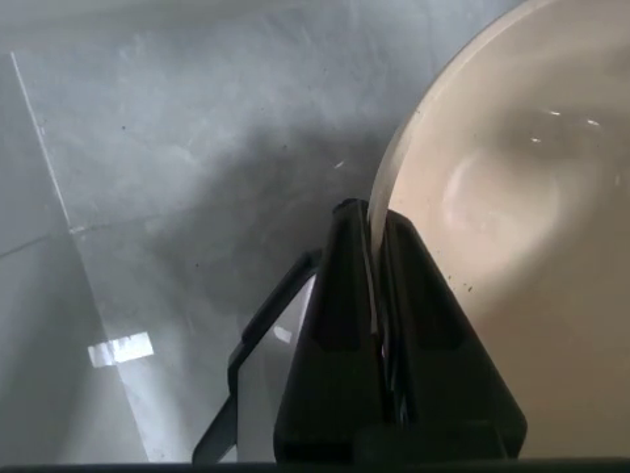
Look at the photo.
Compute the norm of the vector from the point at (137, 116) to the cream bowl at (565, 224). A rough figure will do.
575 mm
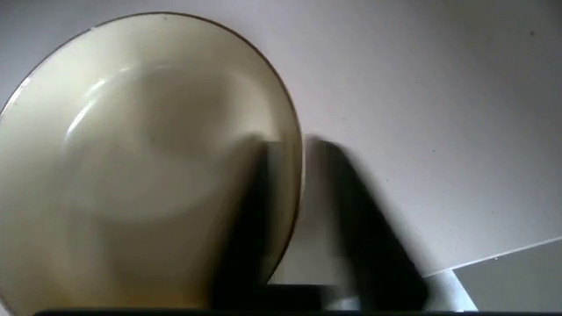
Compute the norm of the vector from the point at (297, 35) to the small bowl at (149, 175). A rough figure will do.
120 mm
